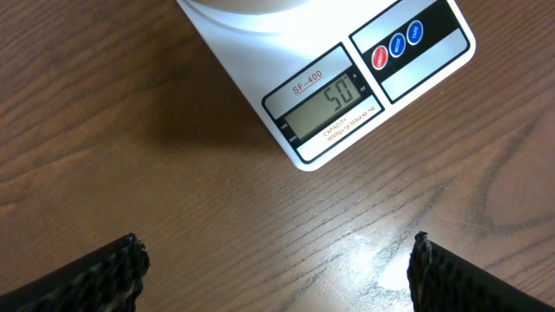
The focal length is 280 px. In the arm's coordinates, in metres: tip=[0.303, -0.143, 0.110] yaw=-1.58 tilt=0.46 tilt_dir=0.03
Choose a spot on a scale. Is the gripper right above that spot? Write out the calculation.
Scale: pixel (260, 61)
Going straight down, the gripper lands at: (281, 200)
Offset right in the picture: about -0.014 m
Offset up in the picture: about 0.097 m
Picture right, in the arm's axes = (cos(yaw), sin(yaw)) = (cos(-1.58), sin(-1.58)) = (-0.009, -1.000)
Picture up, in the arm's axes = (-sin(yaw), cos(yaw)) = (1.000, -0.009)
Move = offset right * picture right + offset up * picture up = -0.014 * (-0.009, -1.000) + 0.097 * (1.000, -0.009) = (0.097, 0.013) m
Goal = tip + move = (0.303, -0.143) + (0.097, 0.013) = (0.400, -0.130) m
Length of the move = sqrt(0.097^2 + 0.013^2) = 0.098 m
Lined up (within 0.02 m)? 0.098 >= 0.02, so no
